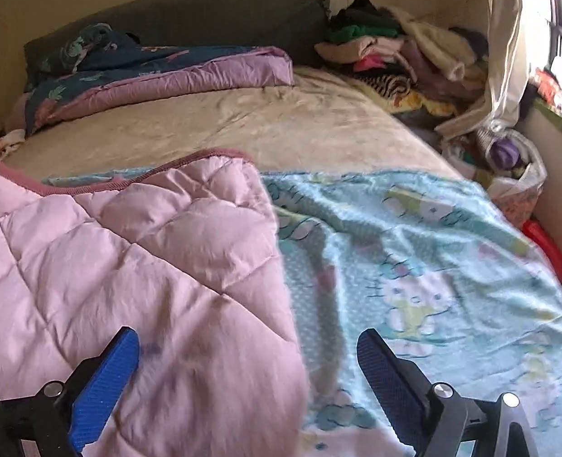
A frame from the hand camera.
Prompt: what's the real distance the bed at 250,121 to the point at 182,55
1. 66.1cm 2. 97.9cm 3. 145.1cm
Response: 1

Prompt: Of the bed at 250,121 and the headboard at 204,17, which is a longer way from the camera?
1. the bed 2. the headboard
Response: 2

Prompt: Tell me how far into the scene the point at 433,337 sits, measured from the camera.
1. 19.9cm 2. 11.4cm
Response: 1

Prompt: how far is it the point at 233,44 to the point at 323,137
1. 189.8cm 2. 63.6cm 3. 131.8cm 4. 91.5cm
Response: 3

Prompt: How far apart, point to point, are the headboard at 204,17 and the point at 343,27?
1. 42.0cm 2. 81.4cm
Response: 2

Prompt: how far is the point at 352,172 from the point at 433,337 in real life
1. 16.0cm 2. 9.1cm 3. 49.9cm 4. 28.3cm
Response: 4

